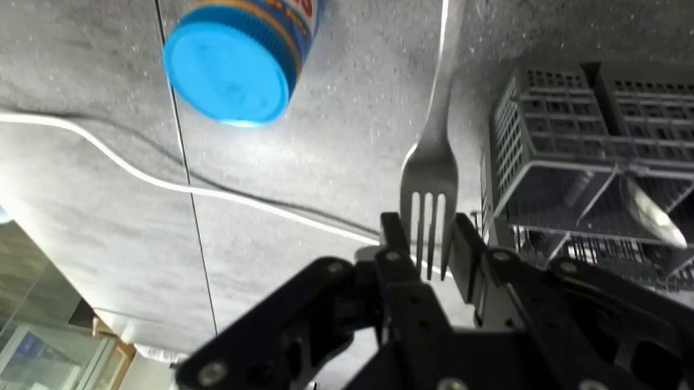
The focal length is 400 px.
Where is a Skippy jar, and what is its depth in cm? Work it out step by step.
Location: (237, 46)
Opposite edges: (163, 63), (303, 63)
Size in the image = 303 − 163 = 140 px
Real size ≈ 7.8 cm
Distance = focal length × real size / size in the image = 400 × 7.8 / 140 = 22.3 cm
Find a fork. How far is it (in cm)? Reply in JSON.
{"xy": [430, 166], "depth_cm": 16.5}
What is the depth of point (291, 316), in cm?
9.8
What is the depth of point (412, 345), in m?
0.081
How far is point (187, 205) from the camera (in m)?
0.585
